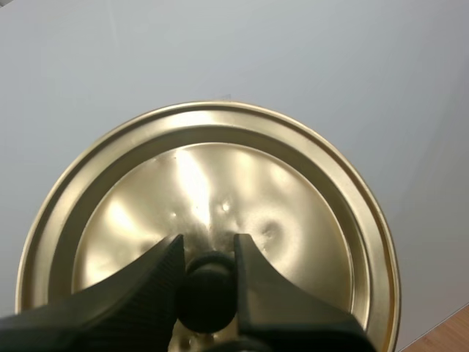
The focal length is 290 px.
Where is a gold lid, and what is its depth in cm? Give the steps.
Position in the image: (292, 213)
Opposite edges: (47, 198), (390, 235)
Span in the image = √((390 − 47)² + (235 − 198)²) = 345 px
Real span ≈ 16.1 cm
Depth = focal length × real span ÷ span in the image = 290 × 16.1 ÷ 345 = 13.5 cm
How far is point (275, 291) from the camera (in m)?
0.071
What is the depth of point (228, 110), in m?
0.133
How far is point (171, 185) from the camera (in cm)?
14.0
